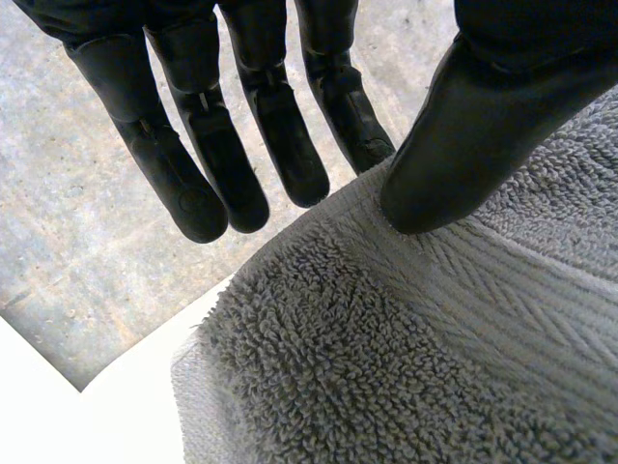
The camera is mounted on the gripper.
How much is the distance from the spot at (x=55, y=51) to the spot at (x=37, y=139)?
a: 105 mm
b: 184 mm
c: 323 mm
a
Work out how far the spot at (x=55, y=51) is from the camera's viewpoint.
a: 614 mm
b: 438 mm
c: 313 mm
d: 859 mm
b
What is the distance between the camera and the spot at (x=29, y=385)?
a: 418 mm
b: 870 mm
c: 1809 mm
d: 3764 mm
a
